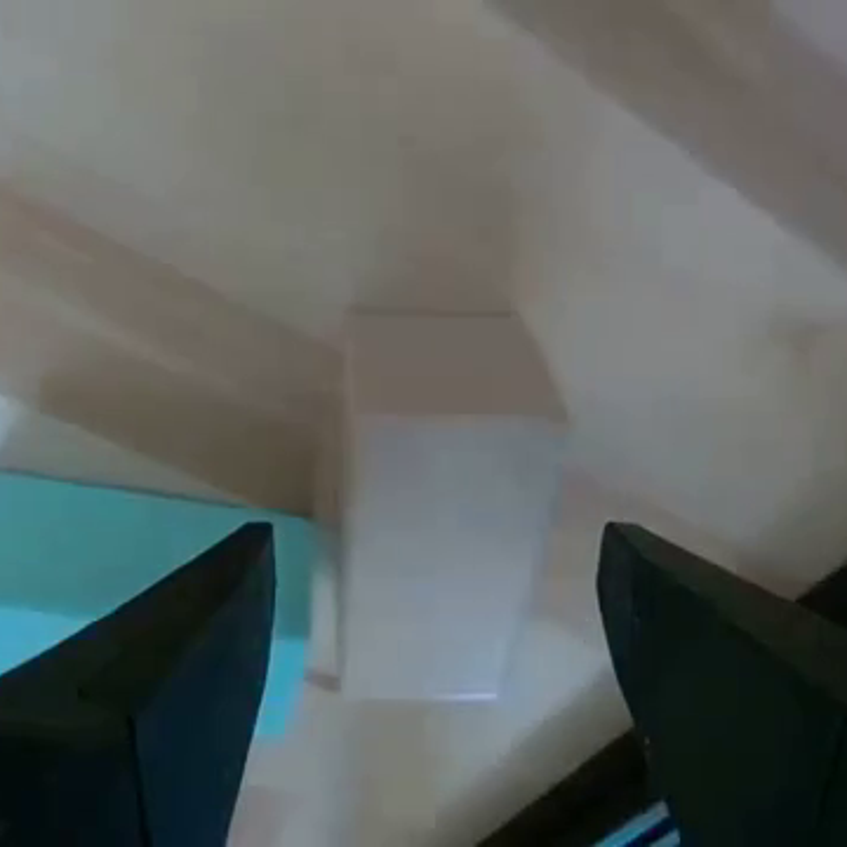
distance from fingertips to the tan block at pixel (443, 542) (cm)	1
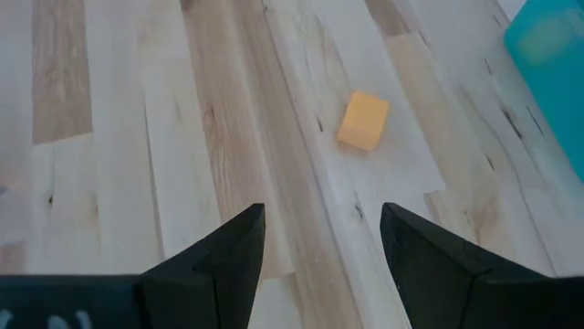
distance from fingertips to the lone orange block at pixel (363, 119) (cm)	12
